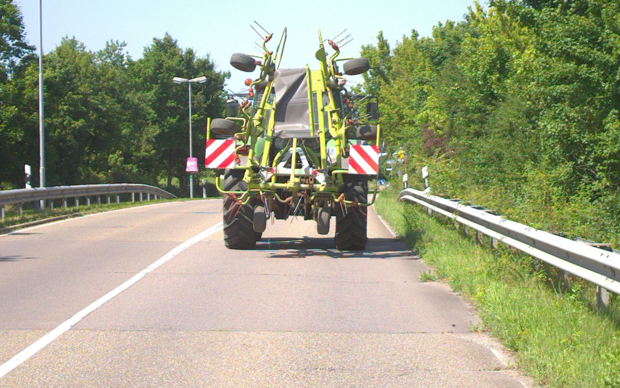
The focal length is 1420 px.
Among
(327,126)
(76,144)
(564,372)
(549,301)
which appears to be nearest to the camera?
(564,372)

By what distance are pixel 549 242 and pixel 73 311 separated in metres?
4.68

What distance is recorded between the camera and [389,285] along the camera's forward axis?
17120mm

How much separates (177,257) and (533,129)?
25.7 ft

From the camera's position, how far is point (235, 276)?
18.1m

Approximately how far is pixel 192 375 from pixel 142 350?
1553 millimetres

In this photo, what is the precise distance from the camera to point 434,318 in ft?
44.5

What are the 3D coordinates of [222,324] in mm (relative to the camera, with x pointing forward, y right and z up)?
(12877, -798, -1172)

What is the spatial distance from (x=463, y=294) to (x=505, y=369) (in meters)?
5.51

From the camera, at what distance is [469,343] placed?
11795 mm

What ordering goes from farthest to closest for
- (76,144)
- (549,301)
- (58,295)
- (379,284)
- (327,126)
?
(76,144)
(327,126)
(379,284)
(58,295)
(549,301)

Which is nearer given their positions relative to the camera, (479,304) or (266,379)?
(266,379)

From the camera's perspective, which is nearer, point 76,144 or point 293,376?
point 293,376

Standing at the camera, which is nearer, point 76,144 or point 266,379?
point 266,379

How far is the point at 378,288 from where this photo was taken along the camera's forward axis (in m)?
16.8

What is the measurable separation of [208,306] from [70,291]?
211 centimetres

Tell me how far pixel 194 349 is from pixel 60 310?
3.03 meters

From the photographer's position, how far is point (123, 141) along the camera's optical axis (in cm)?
7801

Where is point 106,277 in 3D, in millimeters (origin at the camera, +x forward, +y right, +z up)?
(17710, -2538, -1030)

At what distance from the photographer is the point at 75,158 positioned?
224 ft

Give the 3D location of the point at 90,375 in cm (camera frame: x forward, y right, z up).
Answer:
(984, -152, -125)

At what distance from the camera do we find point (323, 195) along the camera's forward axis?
22623mm

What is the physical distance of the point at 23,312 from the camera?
13.6 m
